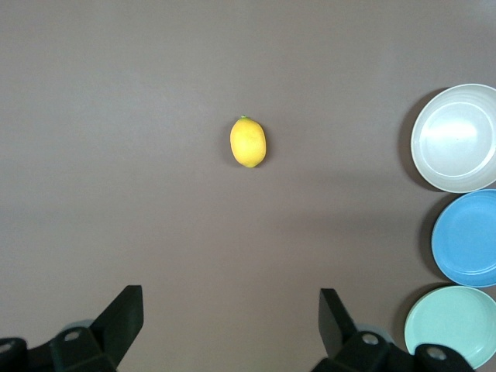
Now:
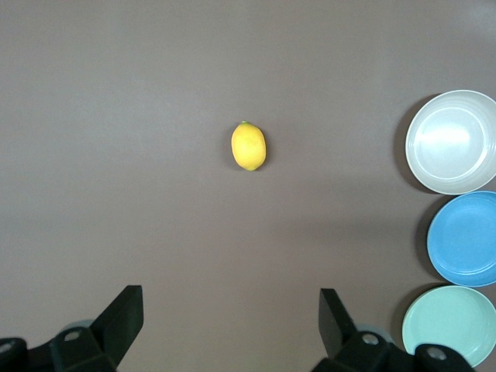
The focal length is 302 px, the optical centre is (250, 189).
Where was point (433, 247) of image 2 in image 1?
[438, 247]
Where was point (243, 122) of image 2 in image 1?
[243, 117]
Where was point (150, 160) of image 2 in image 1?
[147, 157]
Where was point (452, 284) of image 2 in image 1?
[456, 284]
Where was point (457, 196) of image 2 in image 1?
[463, 194]
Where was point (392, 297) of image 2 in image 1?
[394, 296]
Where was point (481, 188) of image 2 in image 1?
[489, 186]
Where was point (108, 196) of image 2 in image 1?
[103, 193]
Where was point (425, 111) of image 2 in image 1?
[432, 105]
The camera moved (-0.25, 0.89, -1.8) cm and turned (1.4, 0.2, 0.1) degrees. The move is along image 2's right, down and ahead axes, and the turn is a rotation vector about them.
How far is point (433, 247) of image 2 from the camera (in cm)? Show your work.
Match in image 1: (438, 247)
Lens distortion: small
Without the rotation = (438, 247) rotated by (-1.4, -0.2, -0.1) degrees = (438, 254)
Shift in y = 254 - 247 = 7 px, too small to triangulate
Depth by eye: about 60.4 cm
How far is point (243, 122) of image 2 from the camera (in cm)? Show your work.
Match in image 1: (243, 117)
Lens distortion: small
Without the rotation = (243, 117) rotated by (-1.4, -0.2, -0.1) degrees = (242, 125)
Shift in y = 125 - 122 = 3 px, too small to triangulate
Depth by eye: about 56.3 cm
